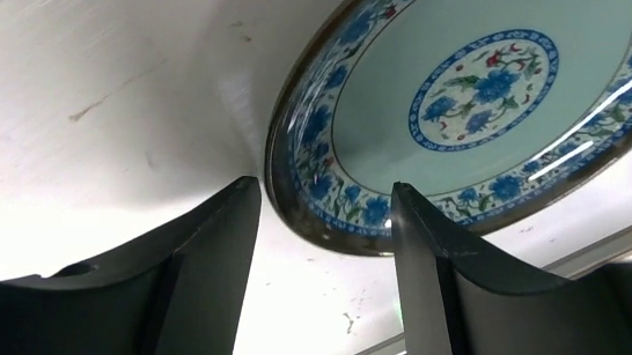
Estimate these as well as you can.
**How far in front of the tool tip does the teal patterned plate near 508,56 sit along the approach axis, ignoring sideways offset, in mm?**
27 millimetres from the fingertips.

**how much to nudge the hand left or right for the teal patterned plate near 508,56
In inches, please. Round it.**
My estimate is 2 inches right.

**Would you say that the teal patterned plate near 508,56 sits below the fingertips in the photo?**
No.

